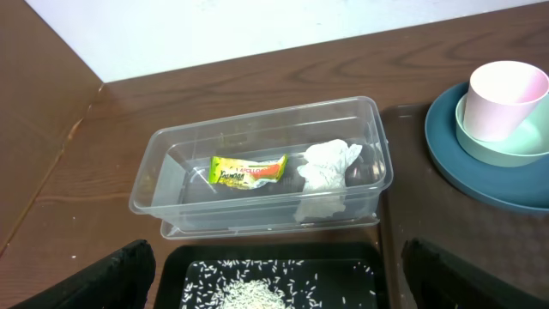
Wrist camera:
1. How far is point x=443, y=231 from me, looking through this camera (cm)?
33.5 cm
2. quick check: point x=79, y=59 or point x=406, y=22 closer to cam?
point x=406, y=22
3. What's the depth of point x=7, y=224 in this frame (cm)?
51.6 cm
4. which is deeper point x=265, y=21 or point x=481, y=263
point x=265, y=21
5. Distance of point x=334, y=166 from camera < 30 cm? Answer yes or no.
no
